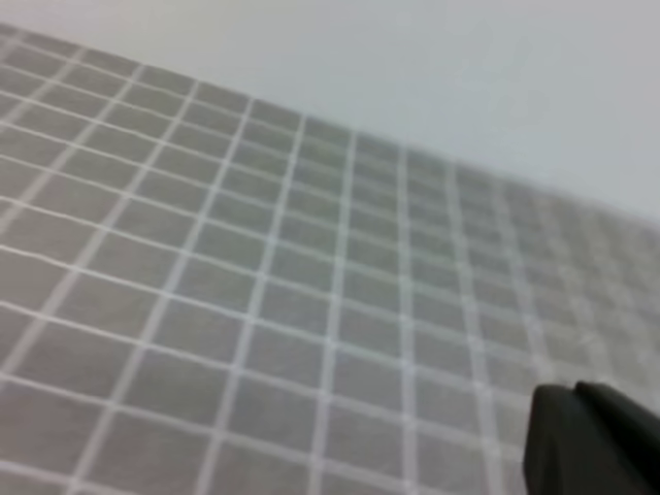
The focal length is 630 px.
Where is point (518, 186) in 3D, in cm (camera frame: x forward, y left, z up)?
(58.8, -18.5, 7.4)

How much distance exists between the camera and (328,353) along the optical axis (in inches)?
13.55

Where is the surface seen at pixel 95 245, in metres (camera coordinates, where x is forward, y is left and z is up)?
(0.351, 0.125, 0.011)

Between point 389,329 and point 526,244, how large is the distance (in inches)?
7.50

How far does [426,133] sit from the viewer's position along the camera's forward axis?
1.876ft

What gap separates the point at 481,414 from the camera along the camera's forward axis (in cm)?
34.6

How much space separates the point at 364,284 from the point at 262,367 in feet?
0.354

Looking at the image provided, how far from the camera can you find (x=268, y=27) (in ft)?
1.693

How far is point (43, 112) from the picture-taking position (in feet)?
1.435

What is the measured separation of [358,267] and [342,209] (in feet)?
0.215

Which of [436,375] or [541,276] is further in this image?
[541,276]

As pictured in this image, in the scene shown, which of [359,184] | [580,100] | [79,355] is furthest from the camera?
[580,100]

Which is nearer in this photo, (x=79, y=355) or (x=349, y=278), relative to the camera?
(x=79, y=355)

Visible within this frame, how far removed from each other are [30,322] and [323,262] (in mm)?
178

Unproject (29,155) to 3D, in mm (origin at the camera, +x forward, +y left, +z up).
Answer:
(395, 181, 69)

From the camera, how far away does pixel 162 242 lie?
37.0 centimetres

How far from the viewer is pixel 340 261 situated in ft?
1.355

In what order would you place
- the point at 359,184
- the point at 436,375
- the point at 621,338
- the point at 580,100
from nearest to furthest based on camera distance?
the point at 436,375, the point at 621,338, the point at 359,184, the point at 580,100

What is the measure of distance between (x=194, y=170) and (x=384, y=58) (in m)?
0.199

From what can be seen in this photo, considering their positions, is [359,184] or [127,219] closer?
[127,219]

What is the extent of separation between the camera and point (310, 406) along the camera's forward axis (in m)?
0.311

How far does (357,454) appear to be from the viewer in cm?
29.8
